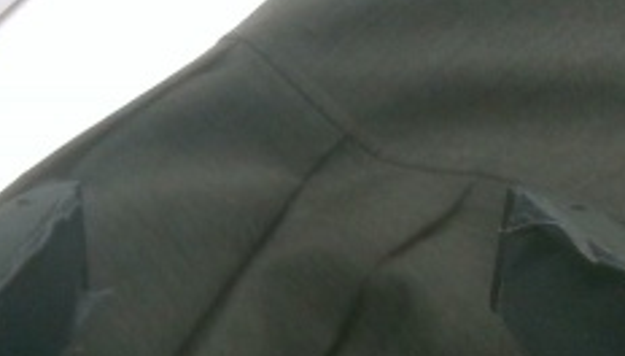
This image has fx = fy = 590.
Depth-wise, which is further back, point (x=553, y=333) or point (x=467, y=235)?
Point (x=467, y=235)

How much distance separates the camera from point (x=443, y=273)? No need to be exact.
21 centimeters

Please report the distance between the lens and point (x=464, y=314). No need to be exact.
20 centimeters

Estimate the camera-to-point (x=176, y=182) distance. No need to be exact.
22 centimeters

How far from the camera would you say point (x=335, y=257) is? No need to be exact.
21 centimeters

